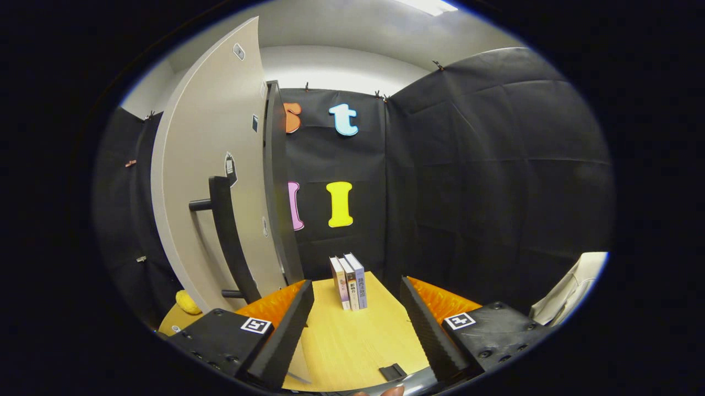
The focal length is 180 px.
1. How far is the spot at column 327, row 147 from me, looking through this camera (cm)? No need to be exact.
50 cm
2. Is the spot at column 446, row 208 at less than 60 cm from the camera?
yes
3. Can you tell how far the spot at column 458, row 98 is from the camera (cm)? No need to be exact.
27 cm
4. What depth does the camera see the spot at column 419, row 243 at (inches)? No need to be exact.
17 in
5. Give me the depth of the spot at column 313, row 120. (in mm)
477 mm
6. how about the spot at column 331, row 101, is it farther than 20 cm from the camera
yes
